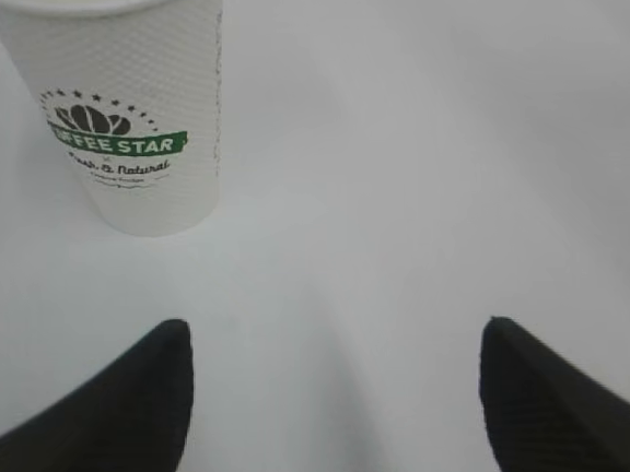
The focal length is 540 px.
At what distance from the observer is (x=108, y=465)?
7.9 cm

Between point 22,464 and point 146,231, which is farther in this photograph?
point 146,231

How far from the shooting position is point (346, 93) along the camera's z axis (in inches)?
12.80

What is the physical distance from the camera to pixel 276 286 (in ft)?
0.76

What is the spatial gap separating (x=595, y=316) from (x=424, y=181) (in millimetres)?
100

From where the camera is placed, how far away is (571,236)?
0.834 feet

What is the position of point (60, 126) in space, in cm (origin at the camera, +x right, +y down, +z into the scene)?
(-9.1, -4.0, 19.6)

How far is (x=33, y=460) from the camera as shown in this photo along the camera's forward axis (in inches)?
2.75

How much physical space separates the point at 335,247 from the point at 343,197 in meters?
0.03

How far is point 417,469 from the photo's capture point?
184 millimetres

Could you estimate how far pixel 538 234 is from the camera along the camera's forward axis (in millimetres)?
255

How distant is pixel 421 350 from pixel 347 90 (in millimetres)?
177

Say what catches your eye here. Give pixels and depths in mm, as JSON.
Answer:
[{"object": "cup", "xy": [131, 92], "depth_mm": 178}]

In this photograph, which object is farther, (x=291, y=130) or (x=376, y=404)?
(x=291, y=130)

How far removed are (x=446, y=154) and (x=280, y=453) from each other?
17.8 centimetres

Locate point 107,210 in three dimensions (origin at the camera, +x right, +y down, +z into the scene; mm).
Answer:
(-91, -11, 239)

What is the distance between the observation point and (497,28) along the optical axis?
0.38 m

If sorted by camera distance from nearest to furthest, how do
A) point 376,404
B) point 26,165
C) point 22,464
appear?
point 22,464 → point 376,404 → point 26,165
